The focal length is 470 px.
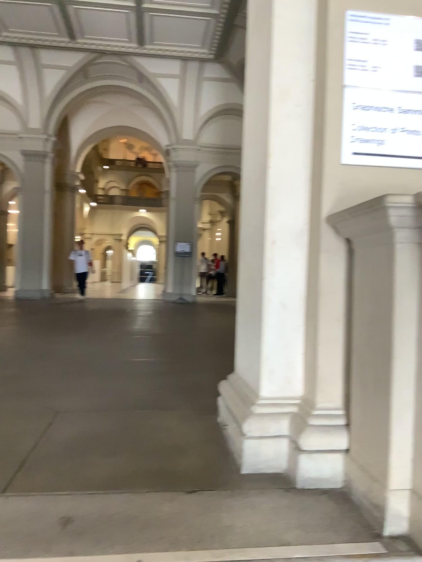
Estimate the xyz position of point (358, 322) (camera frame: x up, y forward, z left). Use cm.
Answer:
(-16, 157, -50)

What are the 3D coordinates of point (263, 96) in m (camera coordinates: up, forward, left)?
(0.74, 1.96, -0.22)

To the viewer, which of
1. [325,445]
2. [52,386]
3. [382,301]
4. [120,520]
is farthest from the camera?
[52,386]

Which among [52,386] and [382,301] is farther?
[52,386]

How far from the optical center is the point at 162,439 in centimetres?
218

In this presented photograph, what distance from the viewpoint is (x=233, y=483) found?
5.79 ft

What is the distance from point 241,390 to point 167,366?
5.93 ft

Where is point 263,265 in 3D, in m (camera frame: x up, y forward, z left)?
(0.04, 1.95, -0.22)

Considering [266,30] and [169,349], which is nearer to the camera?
[266,30]

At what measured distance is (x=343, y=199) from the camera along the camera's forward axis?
73.1 inches

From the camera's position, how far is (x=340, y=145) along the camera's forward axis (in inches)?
72.1

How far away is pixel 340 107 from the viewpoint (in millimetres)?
1835

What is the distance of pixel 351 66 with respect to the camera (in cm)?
186

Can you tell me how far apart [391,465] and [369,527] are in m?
0.20

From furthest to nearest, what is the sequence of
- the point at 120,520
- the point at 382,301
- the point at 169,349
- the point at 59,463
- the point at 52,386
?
1. the point at 169,349
2. the point at 52,386
3. the point at 59,463
4. the point at 382,301
5. the point at 120,520

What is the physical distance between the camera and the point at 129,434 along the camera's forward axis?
222cm

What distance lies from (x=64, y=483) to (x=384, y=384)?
118cm

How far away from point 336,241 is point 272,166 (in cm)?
41

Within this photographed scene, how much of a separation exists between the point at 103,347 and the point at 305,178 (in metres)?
3.28

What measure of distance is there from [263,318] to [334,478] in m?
0.65

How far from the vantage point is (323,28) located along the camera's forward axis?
1970 mm

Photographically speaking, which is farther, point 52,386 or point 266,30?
point 52,386

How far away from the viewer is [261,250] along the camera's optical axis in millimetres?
1956
